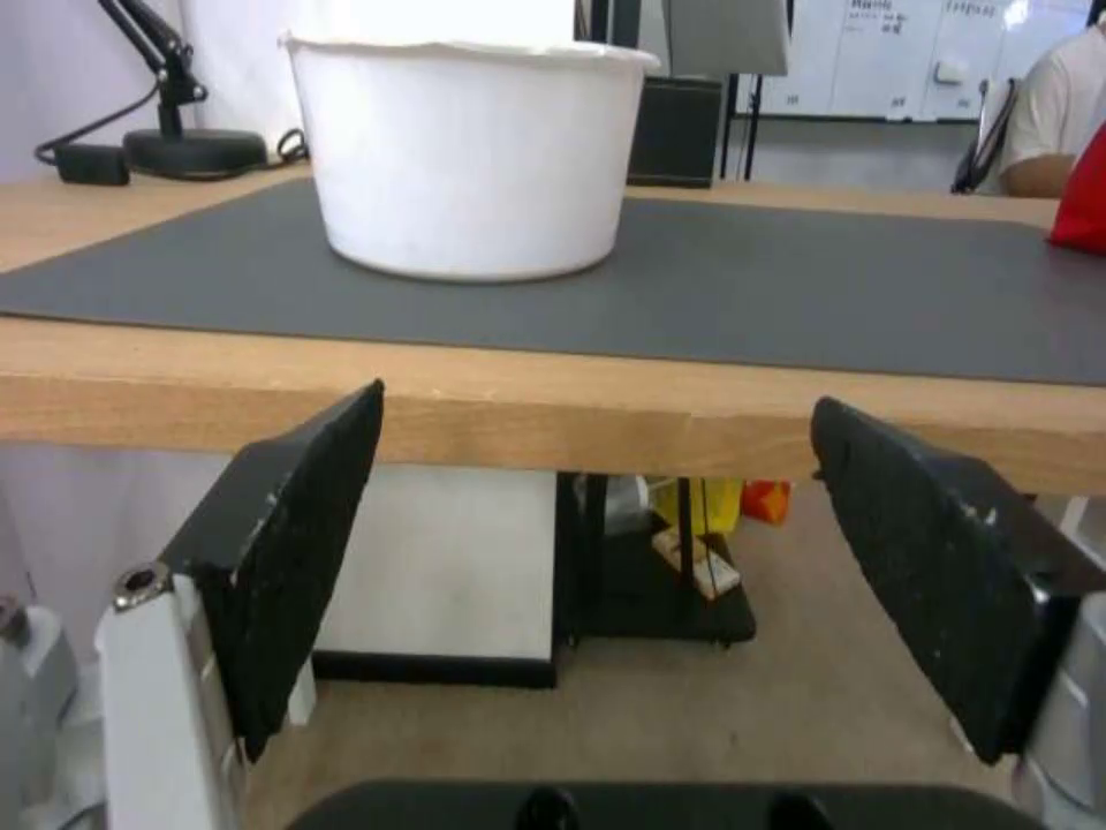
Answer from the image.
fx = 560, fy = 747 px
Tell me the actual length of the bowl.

18.6 centimetres.

